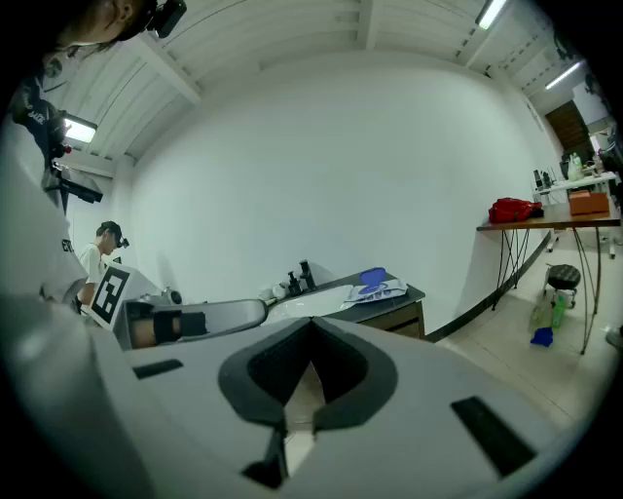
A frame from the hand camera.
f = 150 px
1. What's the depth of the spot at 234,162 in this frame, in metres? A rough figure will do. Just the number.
0.89
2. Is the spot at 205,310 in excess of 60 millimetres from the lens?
yep
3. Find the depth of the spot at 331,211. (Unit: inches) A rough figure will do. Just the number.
34
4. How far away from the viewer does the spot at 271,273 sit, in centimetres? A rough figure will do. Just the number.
90
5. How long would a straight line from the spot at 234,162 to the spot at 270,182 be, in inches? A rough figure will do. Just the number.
14
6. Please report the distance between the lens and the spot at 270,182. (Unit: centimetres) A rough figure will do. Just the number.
88
